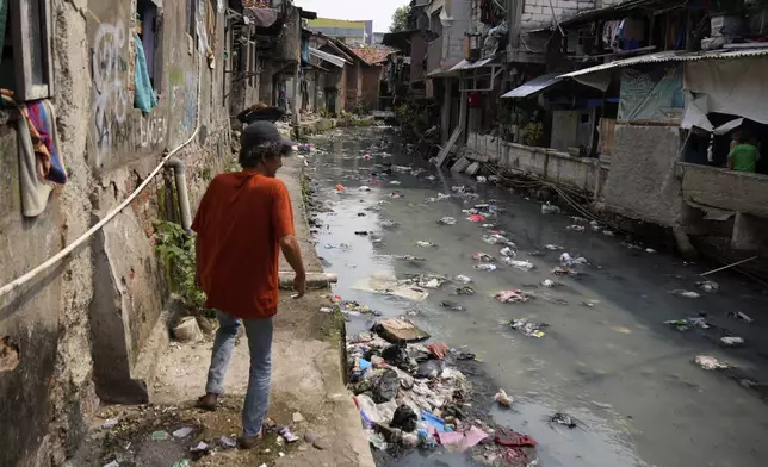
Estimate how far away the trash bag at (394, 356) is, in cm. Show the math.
Edge pixels: (381, 356), (409, 356)
Actual span ≈ 25.1 cm
Apparent span = 409 − 381 = 28 px
Focal length ≈ 630 px
Distance from the camera = focal length × actual span / apparent span = 630 × 25.1 / 28 = 564.8 cm
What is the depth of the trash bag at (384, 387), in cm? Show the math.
Edge pixels: (386, 369), (386, 401)
Actual span ≈ 24.5 cm
Apparent span = 401 − 369 = 32 px
Distance from the camera = focal length × actual span / apparent span = 630 × 24.5 / 32 = 482.3 cm
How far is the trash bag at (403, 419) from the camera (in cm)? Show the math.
Edge pixels: (409, 406), (401, 430)
Actual span ≈ 17.6 cm
Apparent span = √((409 − 401)² + (430 − 406)²) = 25 px
Distance from the camera = focal length × actual span / apparent span = 630 × 17.6 / 25 = 443.5 cm
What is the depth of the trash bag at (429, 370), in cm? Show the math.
Edge pixels: (417, 369), (442, 369)
Actual span ≈ 21.9 cm
Apparent span = 442 − 417 = 25 px
Distance from the camera = focal length × actual span / apparent span = 630 × 21.9 / 25 = 551.9 cm
